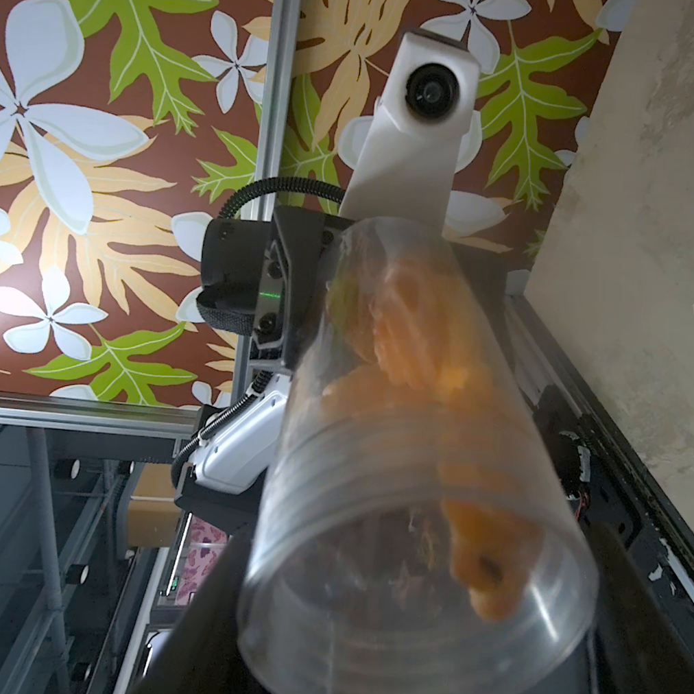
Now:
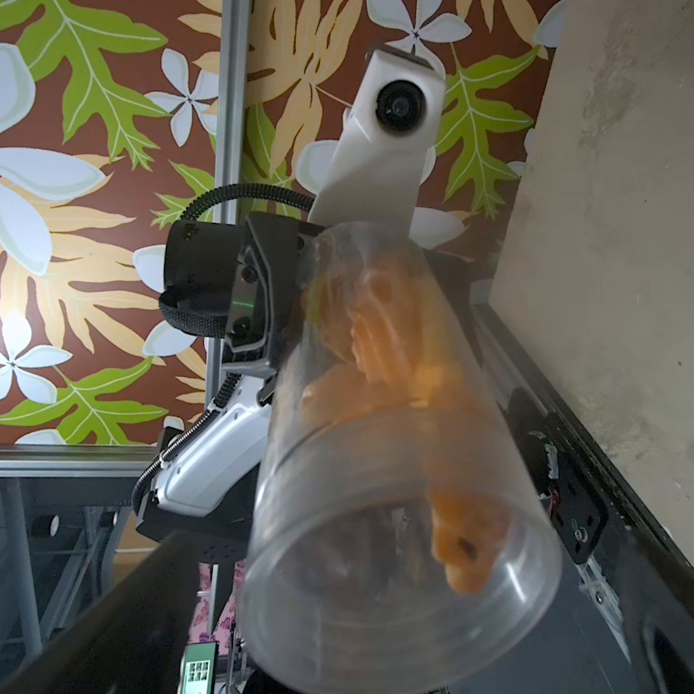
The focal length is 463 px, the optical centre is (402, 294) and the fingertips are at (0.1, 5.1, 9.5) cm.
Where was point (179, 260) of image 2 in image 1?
[216, 260]
